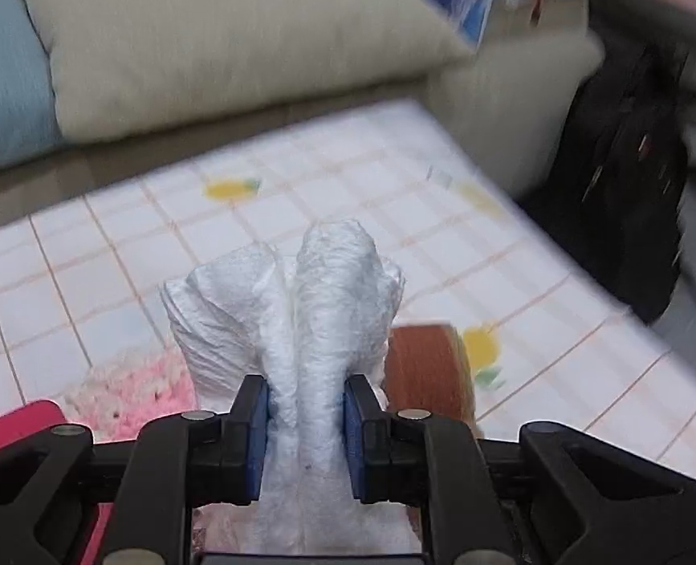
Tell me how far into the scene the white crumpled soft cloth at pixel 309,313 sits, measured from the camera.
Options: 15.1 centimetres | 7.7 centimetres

15.1 centimetres

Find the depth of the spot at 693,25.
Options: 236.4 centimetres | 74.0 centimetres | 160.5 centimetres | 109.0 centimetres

109.0 centimetres

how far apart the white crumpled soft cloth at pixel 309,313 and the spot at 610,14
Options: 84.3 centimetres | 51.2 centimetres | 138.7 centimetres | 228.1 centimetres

138.7 centimetres

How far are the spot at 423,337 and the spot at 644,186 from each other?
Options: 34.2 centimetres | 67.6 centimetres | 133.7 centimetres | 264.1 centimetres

67.6 centimetres

